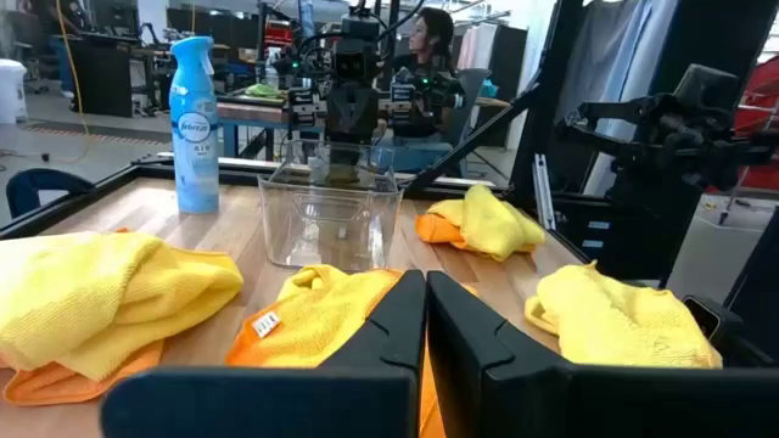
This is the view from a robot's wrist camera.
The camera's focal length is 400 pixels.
- On which side should I place a label so it stays clear of the yellow towel at pixel (623,324), left or right?
- Left.
- If the robot shifts sideways to the camera's left, does it go toward or away from the orange towel at pixel (50,385)?
- Toward.
